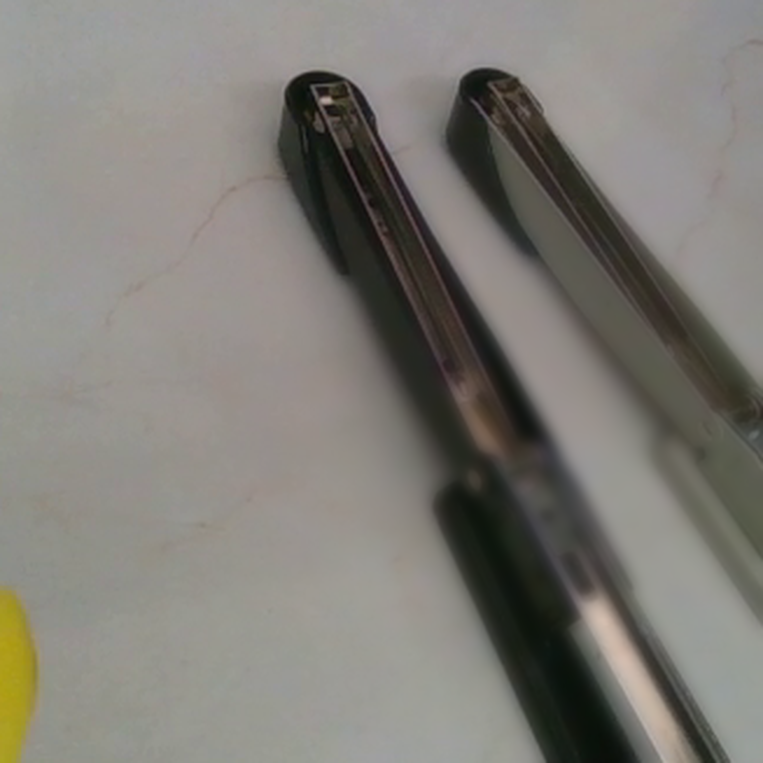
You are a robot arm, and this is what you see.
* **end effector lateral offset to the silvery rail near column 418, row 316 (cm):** right: 0.4
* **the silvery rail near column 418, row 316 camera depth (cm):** 25.5
